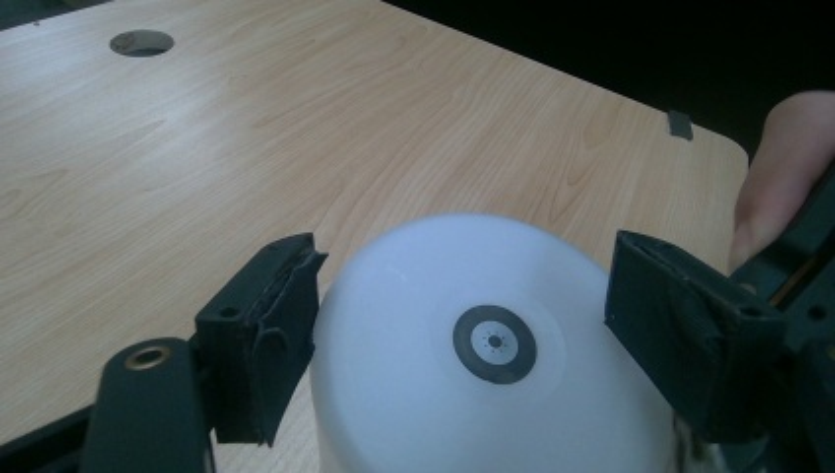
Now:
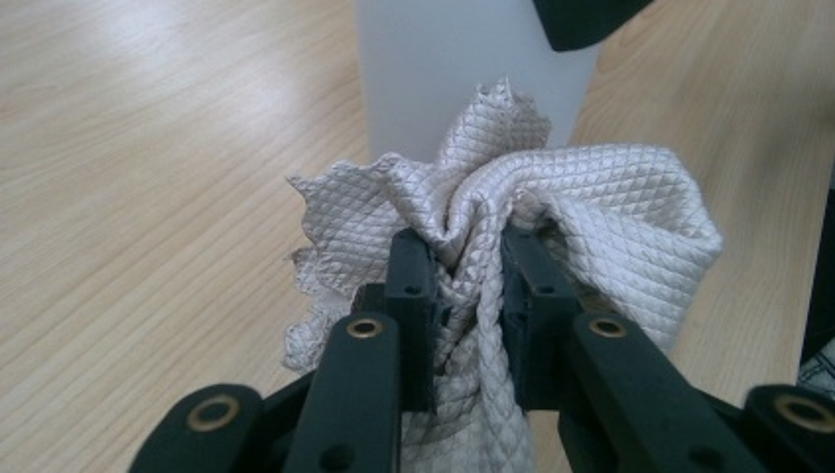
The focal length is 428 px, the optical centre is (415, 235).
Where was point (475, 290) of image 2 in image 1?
out of view
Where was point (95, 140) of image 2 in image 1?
out of view
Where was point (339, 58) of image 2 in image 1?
[251, 232]
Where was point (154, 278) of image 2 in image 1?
out of view
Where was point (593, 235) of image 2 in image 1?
out of view
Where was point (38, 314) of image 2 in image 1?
out of view
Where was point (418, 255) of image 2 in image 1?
moved
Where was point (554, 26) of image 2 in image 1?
moved
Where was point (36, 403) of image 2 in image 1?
out of view
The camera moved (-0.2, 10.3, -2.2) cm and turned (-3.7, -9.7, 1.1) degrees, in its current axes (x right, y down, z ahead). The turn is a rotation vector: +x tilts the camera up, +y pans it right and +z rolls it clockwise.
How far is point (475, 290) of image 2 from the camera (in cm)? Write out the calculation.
In image 1: out of view, so can't triangulate
Depth by eye: about 9.1 cm
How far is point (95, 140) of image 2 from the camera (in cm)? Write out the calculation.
In image 1: out of view, so can't triangulate
Depth by eye: about 23.5 cm
